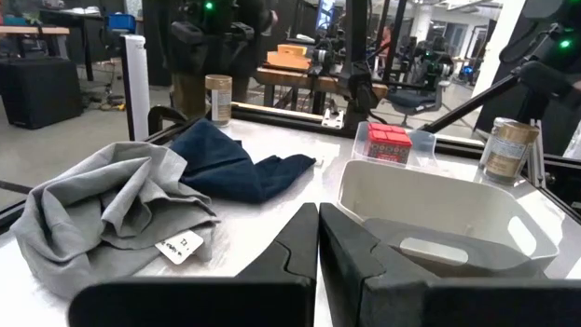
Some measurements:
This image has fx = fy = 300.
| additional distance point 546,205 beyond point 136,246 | 20.2 cm |
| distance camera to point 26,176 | 209.6 cm |
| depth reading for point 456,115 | 66.5 cm |
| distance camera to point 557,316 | 3.5 cm |
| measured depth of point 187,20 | 59.6 cm |
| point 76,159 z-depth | 240.6 cm |
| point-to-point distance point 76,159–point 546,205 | 286.8 cm |
